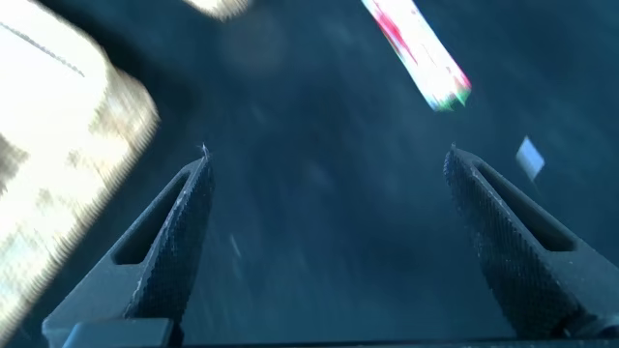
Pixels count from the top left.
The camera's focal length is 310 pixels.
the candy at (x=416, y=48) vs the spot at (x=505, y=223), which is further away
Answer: The candy at (x=416, y=48).
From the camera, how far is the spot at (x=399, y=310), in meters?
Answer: Approximately 0.223 meters.
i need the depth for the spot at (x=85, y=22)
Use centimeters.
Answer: Approximately 25.5 centimeters.
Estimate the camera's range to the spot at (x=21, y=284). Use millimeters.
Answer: Approximately 212 millimeters.
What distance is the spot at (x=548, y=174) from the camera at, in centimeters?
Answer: Approximately 24.0 centimeters.
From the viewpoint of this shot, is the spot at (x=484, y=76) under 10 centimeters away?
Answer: No.
